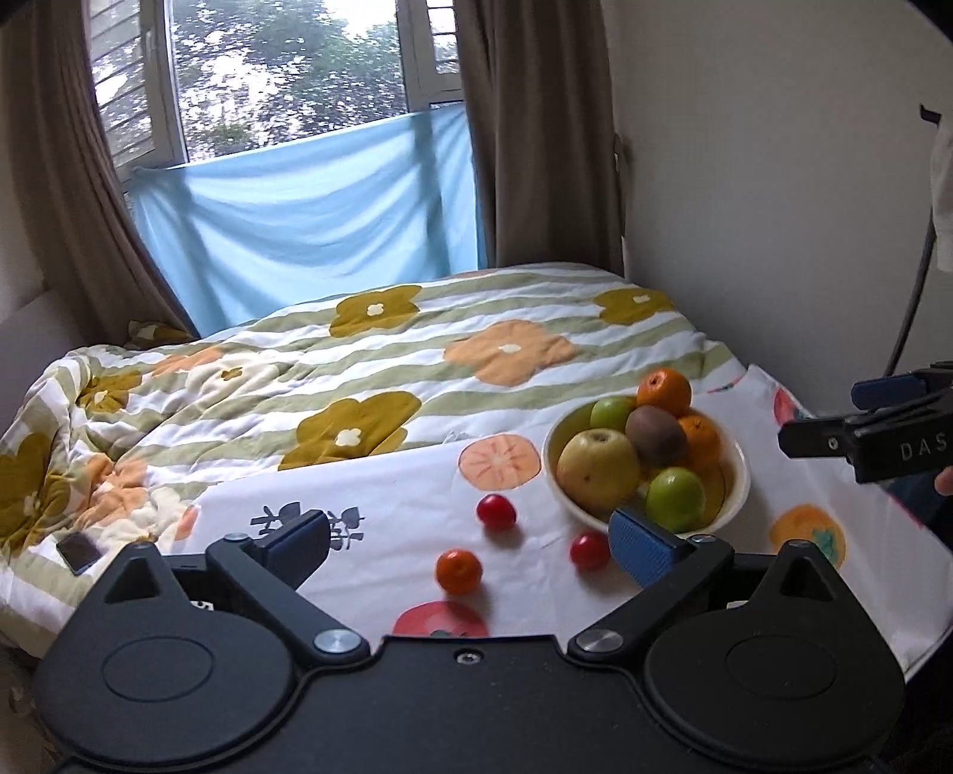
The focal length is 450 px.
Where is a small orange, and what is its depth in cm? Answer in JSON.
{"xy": [457, 570], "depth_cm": 31.8}
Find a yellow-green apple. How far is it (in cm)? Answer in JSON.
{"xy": [597, 469], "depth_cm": 34.5}
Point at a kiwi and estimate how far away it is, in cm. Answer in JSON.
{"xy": [656, 435], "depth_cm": 35.5}
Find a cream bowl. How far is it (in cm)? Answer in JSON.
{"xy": [734, 486], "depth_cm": 35.4}
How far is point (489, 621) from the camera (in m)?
0.308
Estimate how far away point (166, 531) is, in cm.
62.7
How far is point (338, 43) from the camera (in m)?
1.117
